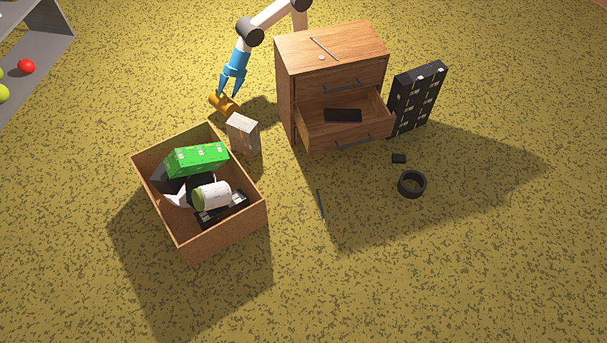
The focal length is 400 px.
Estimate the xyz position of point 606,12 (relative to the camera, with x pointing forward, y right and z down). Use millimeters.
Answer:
(2106, 1608, -845)

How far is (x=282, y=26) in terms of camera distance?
6.586ft

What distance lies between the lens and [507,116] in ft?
5.556

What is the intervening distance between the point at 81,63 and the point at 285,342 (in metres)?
1.554

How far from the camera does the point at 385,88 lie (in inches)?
69.94

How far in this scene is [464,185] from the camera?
1498mm

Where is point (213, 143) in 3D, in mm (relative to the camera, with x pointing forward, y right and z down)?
(1300, -294, -90)

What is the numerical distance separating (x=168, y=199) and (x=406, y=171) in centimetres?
86.8

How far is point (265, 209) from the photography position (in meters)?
1.316

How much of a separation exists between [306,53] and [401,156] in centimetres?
54.7

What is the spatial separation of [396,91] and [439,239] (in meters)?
0.541

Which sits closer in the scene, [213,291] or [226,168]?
[213,291]

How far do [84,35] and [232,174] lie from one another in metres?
1.144

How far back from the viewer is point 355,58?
1313 millimetres

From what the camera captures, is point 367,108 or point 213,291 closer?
point 213,291

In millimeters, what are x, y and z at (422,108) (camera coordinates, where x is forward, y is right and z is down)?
(1545, 464, -246)

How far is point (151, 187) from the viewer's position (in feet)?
4.834

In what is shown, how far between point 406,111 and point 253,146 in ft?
1.943

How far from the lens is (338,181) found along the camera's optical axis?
59.14 inches

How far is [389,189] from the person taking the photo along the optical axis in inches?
58.43
